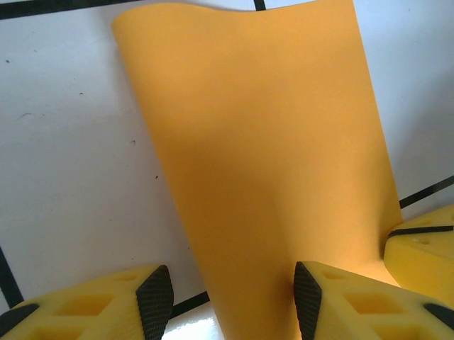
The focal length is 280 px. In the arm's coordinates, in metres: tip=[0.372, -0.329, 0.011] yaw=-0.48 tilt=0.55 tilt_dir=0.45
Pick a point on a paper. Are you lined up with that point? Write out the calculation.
Paper: pixel (230, 301)
Where the gripper would land: (229, 273)
Gap right in the picture ~ 0.001 m
Gap up in the picture ~ -0.010 m
Picture right, in the arm's axes = (cos(yaw), sin(yaw)) = (cos(-0.48), sin(-0.48)) = (0.887, -0.462)
Picture up, in the arm's axes = (-sin(yaw), cos(yaw)) = (0.462, 0.887)
Move = gap right * picture right + gap up * picture up = 0.001 * (0.887, -0.462) + (-0.010) * (0.462, 0.887) = (-0.004, -0.009) m
New position = tip + move = (0.372, -0.329) + (-0.004, -0.009) = (0.368, -0.338) m
Distance to move = sqrt((-0.004)**2 + (-0.009)**2) = 0.010 m
Lined up (within 0.02 m)? 0.010 < 0.02, so yes
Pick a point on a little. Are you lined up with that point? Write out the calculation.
Little: pixel (262, 156)
Where the gripper would land: (229, 273)
Gap right in the picture ~ 0.012 m
Gap up in the picture ~ 0.039 m
Picture right, in the arm's axes = (cos(yaw), sin(yaw)) = (cos(-0.48), sin(-0.48)) = (0.887, -0.462)
Picture up, in the arm's axes = (-sin(yaw), cos(yaw)) = (0.462, 0.887)
Move = gap right * picture right + gap up * picture up = 0.012 * (0.887, -0.462) + 0.039 * (0.462, 0.887) = (0.029, 0.029) m
New position = tip + move = (0.372, -0.329) + (0.029, 0.029) = (0.401, -0.300) m
Distance to move = sqrt(0.029**2 + 0.029**2) = 0.041 m
Lined up (within 0.02 m)? 0.041 >= 0.02, so no
